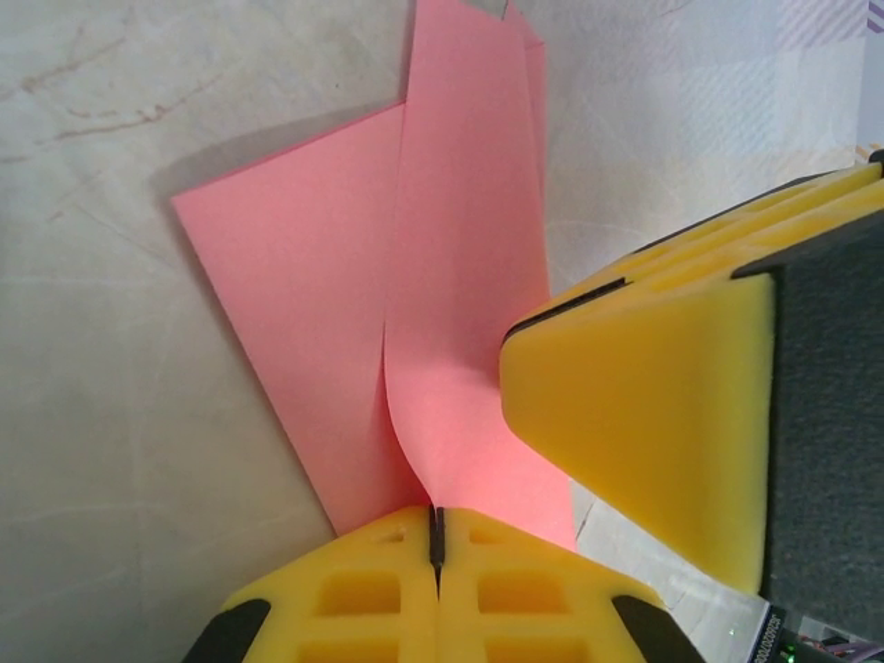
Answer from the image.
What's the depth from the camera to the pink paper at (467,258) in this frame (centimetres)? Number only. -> 9.3
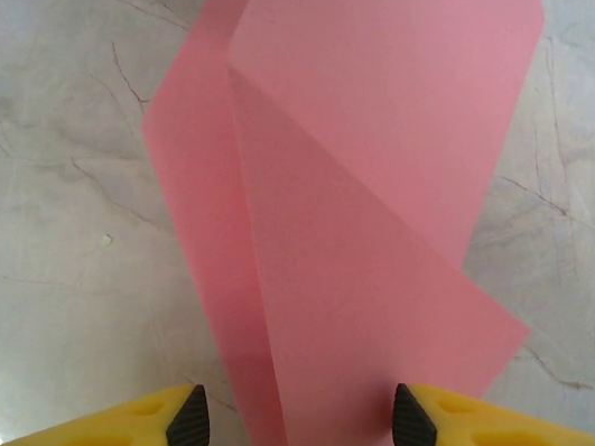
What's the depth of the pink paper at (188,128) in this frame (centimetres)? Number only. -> 11.1
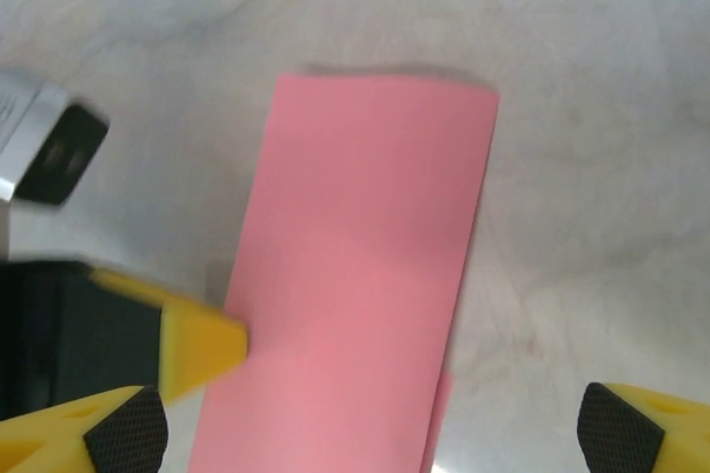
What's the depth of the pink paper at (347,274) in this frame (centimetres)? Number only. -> 18.6
